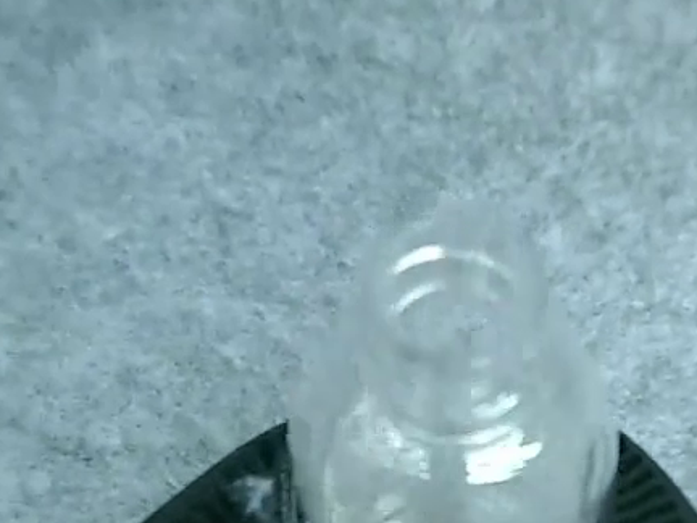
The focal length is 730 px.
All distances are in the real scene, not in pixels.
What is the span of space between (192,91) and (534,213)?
0.225 feet

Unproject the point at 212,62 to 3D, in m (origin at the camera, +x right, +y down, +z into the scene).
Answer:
(-0.025, -0.036, 0.136)

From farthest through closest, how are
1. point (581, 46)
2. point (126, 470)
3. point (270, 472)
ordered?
1. point (126, 470)
2. point (581, 46)
3. point (270, 472)

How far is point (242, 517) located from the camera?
0.329ft

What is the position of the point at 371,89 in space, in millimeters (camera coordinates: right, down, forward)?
(4, -31, 135)

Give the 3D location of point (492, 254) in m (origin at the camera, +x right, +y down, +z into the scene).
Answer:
(0.028, -0.001, 0.138)

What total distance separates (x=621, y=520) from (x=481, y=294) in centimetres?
5.1

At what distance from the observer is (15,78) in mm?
140

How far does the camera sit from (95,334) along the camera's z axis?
15.9cm

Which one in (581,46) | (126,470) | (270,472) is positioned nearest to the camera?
(270,472)

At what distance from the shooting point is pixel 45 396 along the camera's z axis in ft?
0.55

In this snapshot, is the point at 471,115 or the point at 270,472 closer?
the point at 270,472

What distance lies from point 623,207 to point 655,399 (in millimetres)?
45

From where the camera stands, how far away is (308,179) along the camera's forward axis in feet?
0.47

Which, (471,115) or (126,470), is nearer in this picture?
(471,115)

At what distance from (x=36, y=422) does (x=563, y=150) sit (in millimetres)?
130

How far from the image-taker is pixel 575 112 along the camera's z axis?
0.437 feet

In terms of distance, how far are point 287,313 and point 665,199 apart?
0.08 meters

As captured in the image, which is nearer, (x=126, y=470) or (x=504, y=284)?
(x=504, y=284)

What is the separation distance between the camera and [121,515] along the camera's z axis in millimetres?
178

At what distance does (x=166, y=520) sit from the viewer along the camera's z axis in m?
0.10

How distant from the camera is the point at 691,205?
0.451 ft

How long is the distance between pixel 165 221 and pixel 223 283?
17 mm
